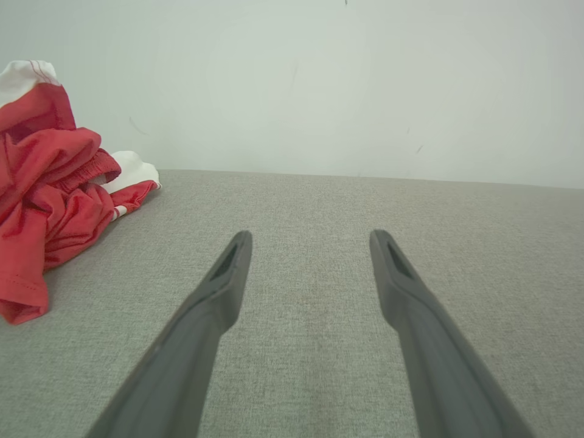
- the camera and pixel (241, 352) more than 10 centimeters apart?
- yes
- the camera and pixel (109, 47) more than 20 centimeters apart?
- yes
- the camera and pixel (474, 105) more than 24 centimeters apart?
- yes
